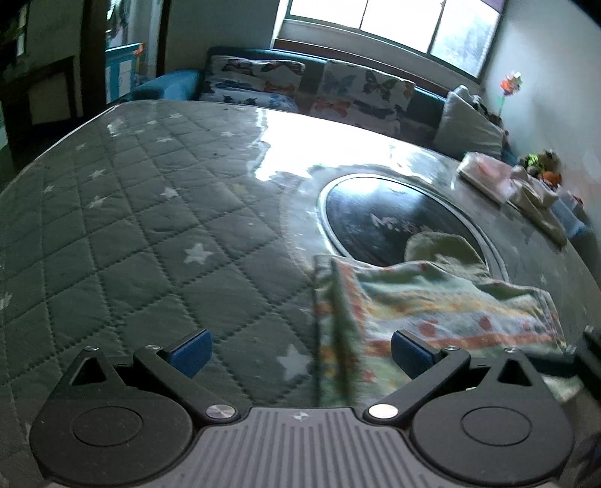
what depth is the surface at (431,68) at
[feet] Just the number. 6.5
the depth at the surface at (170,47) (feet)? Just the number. 4.5
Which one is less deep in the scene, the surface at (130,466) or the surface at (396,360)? surface at (130,466)
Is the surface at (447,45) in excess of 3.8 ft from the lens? Yes.
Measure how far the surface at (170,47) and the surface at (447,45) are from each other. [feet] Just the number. 8.3
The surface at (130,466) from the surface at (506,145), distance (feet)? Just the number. 8.9
